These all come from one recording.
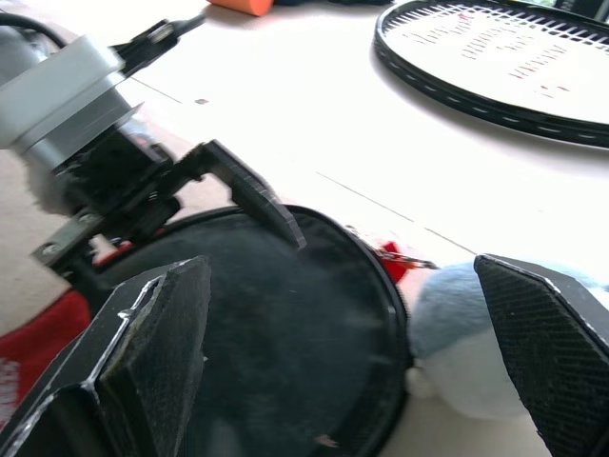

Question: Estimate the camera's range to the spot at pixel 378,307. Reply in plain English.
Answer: Maybe 0.181 m.

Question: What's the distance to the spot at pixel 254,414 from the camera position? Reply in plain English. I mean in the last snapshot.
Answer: Roughly 0.159 m.

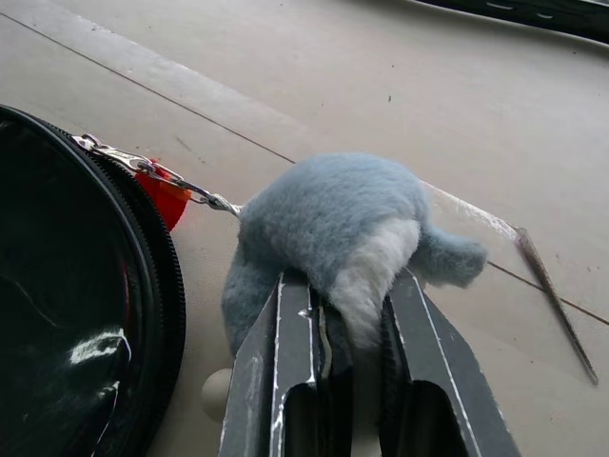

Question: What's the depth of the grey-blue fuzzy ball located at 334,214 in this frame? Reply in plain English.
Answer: 0.077 m.

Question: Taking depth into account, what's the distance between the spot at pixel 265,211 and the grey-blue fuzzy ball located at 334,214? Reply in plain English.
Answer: That's roughly 0.018 m.

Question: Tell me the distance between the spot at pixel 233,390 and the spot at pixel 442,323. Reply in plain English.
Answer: Roughly 0.037 m in a straight line.

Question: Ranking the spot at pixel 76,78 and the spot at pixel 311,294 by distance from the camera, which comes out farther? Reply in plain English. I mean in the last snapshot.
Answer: The spot at pixel 76,78 is the more distant one.

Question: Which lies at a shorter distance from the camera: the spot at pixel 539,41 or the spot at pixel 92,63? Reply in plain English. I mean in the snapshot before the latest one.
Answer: The spot at pixel 92,63.

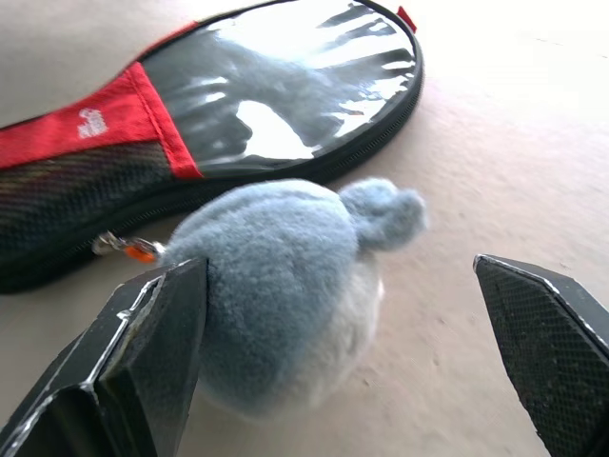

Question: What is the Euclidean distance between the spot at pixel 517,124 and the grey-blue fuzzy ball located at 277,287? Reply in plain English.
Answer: Best guess: 0.152 m.

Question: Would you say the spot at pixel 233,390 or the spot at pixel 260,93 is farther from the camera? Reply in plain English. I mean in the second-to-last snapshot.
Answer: The farther one is the spot at pixel 260,93.

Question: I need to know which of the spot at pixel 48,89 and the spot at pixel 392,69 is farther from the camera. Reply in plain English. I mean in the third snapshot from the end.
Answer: The farther one is the spot at pixel 392,69.

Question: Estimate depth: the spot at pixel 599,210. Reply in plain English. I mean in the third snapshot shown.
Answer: The depth is 0.147 m.

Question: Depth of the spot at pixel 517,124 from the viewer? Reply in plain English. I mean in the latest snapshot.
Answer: Around 0.176 m.

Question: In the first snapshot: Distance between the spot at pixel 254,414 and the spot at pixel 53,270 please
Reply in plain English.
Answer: approx 0.104 m

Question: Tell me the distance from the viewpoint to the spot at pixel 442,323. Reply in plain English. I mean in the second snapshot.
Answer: It's 0.065 m away.

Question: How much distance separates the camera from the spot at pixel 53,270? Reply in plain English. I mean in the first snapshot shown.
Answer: About 0.157 m from the camera.

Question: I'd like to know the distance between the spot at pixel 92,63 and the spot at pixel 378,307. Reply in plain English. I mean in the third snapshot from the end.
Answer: I get 0.153 m.

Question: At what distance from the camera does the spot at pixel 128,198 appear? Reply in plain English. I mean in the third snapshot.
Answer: It's about 0.170 m away.

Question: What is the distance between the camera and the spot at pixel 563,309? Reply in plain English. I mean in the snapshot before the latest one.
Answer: The depth is 0.158 m.

